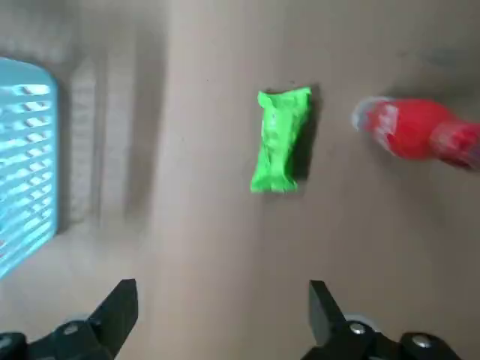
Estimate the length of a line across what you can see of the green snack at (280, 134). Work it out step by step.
True size ≈ 11.4 cm
Edge pixels: (276, 191), (284, 93)
Apparent size = √((284 - 276)² + (191 - 93)²) = 98 px
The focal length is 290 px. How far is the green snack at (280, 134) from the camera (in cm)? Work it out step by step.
Distance = focal length × true size / apparent size = 290 × 11.4 / 98 = 33.7 cm
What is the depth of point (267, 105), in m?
0.32
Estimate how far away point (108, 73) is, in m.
0.34
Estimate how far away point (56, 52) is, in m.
0.34
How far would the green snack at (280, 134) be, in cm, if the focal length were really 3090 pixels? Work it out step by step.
Distance = focal length × true size / apparent size = 3090 × 11.4 / 98 = 359.4 cm
